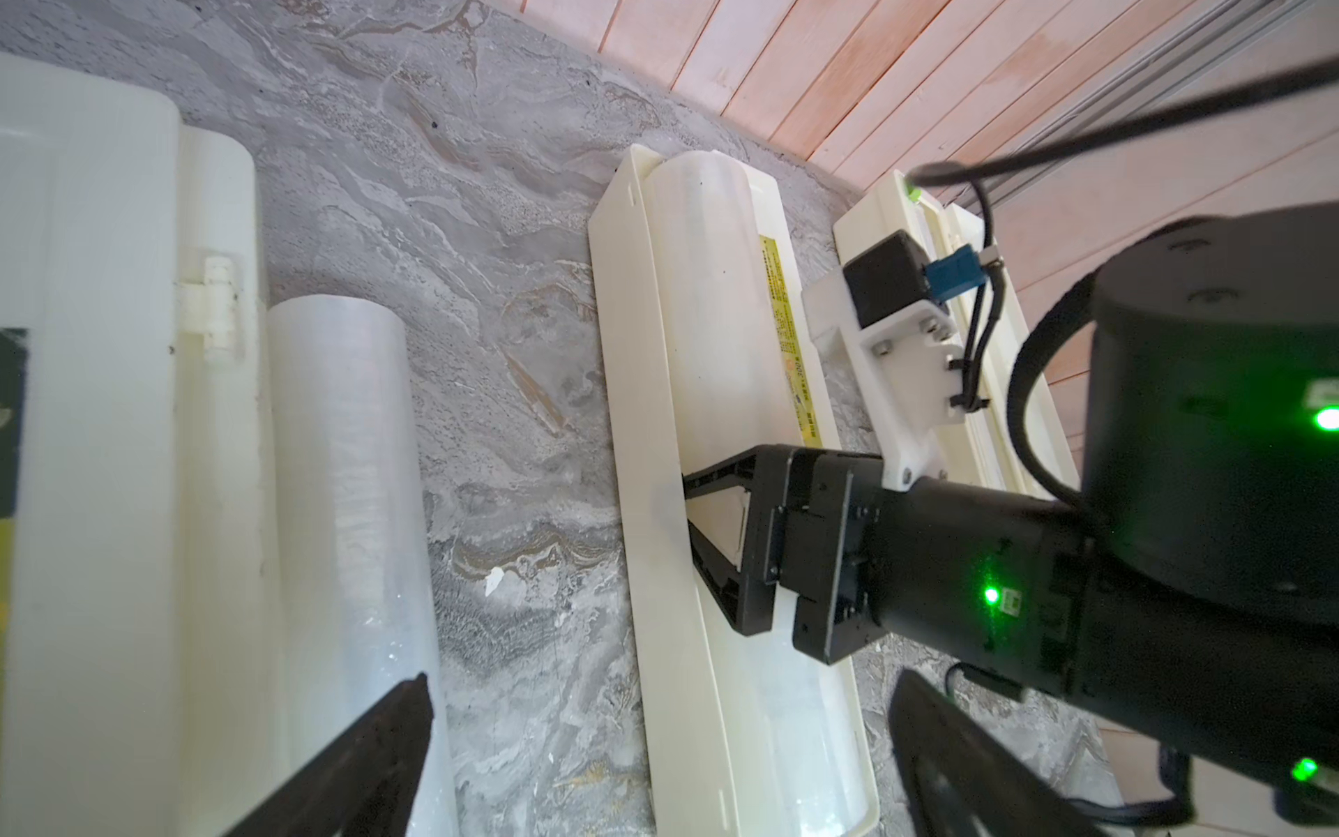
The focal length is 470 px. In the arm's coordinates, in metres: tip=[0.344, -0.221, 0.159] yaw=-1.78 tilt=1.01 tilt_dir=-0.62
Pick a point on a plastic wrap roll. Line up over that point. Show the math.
Plastic wrap roll: at (360, 626)
Spot straight below the gripper: (484, 673)
Error right in the image ≈ -0.052 m
Error up in the image ≈ 0.015 m
Image right, in the arm's axes = (cos(yaw), sin(yaw)) = (cos(-1.78), sin(-1.78)) = (-0.208, -0.978)
Image up, in the arm's axes = (-sin(yaw), cos(yaw)) = (0.978, -0.208)
Move = error right × image right + error up × image up = -0.052 × (-0.208, -0.978) + 0.015 × (0.978, -0.208) = (0.025, 0.048) m
Target = tip + move = (0.344, -0.221) + (0.025, 0.048) = (0.369, -0.173) m
Distance to move = √(0.025² + 0.048²) = 0.054 m
Already lined up (within 0.02 m)? 0.054 ≥ 0.02, so no
